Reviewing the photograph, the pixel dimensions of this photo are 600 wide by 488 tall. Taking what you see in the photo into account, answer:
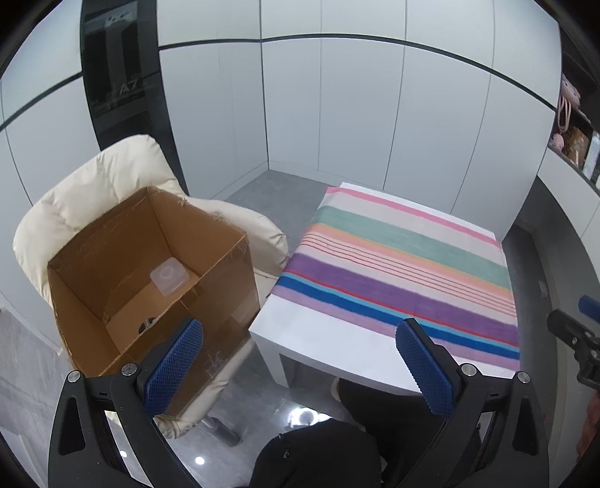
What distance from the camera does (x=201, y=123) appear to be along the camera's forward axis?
1041mm

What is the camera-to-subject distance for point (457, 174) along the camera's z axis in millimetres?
1053

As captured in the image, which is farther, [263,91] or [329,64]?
[263,91]

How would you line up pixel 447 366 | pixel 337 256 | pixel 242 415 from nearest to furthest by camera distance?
pixel 447 366
pixel 337 256
pixel 242 415

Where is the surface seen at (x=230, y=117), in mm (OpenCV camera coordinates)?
(-415, -770, 1207)

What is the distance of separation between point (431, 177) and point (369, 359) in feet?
3.97

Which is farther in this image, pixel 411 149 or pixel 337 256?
pixel 411 149

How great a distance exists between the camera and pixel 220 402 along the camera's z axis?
0.62m

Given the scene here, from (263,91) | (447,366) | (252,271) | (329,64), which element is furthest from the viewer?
(263,91)

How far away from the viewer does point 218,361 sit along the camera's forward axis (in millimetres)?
327

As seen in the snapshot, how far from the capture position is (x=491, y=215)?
41.15 inches

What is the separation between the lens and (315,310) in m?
0.39

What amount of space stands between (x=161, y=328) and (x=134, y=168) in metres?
0.49

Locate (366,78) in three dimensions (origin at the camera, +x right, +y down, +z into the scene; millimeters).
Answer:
(363, -907, 986)

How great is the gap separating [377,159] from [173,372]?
143.7 centimetres

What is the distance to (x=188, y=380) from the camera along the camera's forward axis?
268mm

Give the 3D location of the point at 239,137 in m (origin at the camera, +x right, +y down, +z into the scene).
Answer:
(-0.387, -0.690, 1.346)

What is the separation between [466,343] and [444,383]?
15.67 inches

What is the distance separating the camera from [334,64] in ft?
3.31

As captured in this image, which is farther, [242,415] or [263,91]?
[263,91]

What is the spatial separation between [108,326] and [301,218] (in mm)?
1102

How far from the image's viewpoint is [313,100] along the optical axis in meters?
1.23

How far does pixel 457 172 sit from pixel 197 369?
1.43 meters
